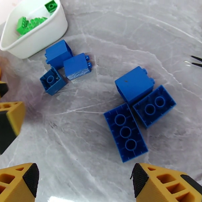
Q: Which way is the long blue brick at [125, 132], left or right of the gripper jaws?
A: Right
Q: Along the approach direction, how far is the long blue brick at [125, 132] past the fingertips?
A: About 0.065m
